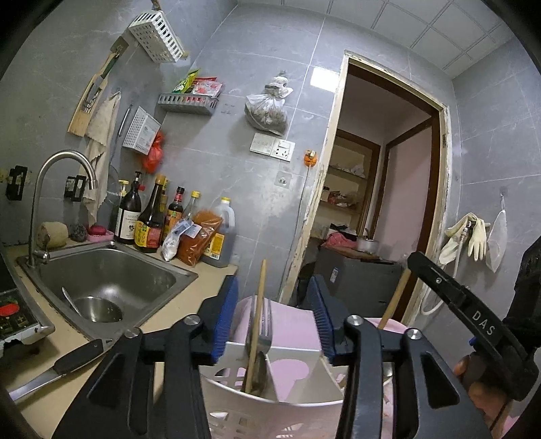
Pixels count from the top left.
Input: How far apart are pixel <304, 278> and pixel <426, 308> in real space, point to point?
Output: roughly 1137 mm
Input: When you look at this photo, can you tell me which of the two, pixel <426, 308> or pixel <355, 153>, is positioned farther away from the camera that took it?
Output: pixel <355, 153>
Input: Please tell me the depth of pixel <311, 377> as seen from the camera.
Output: roughly 170 mm
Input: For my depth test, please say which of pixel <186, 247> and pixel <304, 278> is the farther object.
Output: pixel <304, 278>
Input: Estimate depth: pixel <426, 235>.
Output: roughly 918 mm
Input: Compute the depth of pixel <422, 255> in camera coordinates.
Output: roughly 148 mm
